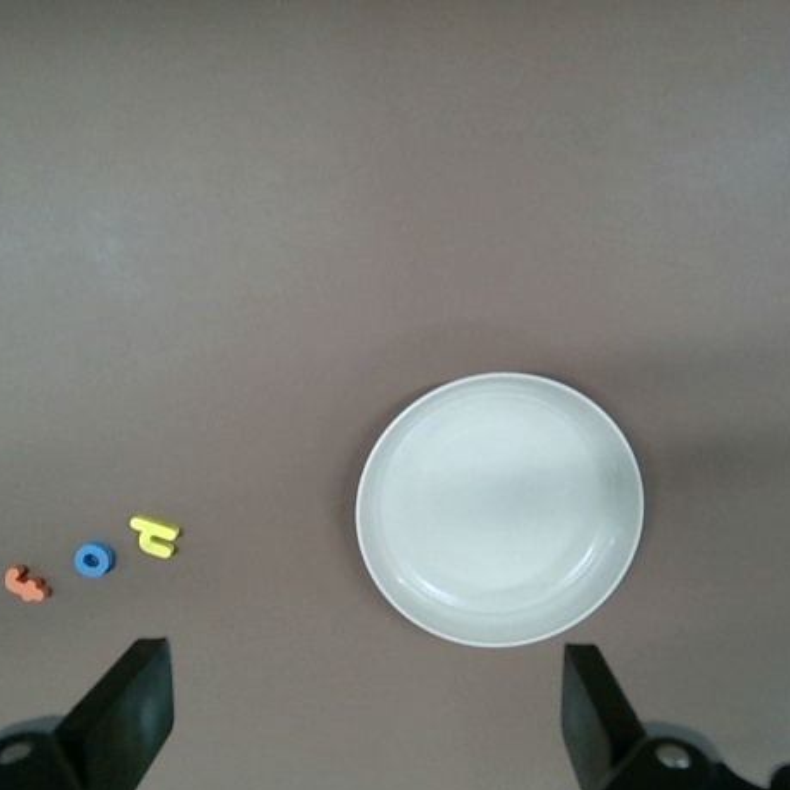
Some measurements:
Question: Which way should the end effector shift to line up with the beige plate at column 499, row 510, left or right?
Answer: The beige plate at column 499, row 510? right.

Question: Give the along-axis distance from the fingertip plane to the beige plate at column 499, row 510.
Answer: About 0.309 m along the axis.

